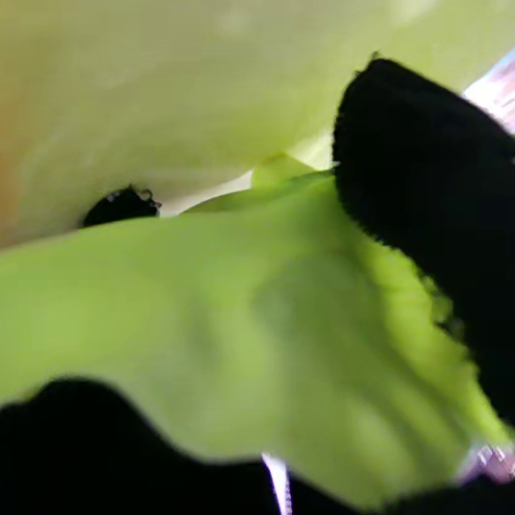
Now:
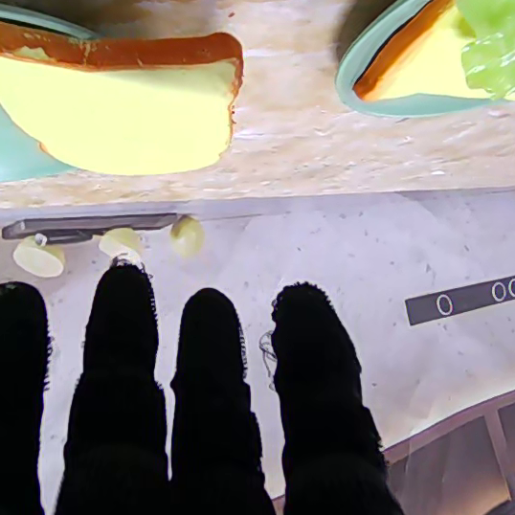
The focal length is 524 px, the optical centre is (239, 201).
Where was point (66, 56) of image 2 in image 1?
out of view
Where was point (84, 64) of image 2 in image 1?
out of view
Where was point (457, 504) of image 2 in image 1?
out of view
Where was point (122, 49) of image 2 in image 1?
out of view
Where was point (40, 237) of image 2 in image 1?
out of view
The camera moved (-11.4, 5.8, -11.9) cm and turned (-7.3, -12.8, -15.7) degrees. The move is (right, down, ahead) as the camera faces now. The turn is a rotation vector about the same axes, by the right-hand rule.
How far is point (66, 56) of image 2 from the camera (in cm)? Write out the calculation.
In image 1: out of view, so can't triangulate
Depth ≈ 17.8 cm
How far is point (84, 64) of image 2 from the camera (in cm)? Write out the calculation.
In image 1: out of view, so can't triangulate
Depth ≈ 17.8 cm
